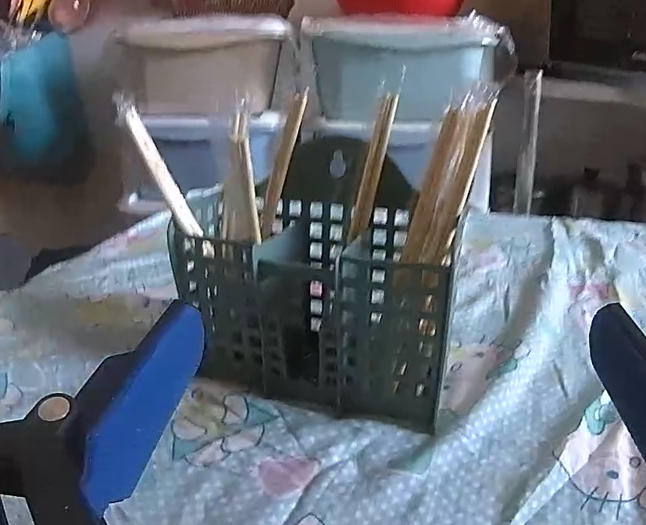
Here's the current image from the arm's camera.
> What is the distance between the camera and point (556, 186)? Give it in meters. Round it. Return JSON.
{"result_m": 1.04}
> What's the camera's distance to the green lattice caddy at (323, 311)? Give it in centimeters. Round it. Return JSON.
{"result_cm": 27}
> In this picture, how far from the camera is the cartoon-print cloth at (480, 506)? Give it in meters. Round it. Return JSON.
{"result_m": 0.21}
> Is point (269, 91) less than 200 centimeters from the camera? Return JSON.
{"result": true}
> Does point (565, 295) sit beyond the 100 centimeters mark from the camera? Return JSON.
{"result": false}
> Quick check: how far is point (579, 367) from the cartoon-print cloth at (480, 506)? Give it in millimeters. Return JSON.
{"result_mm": 155}
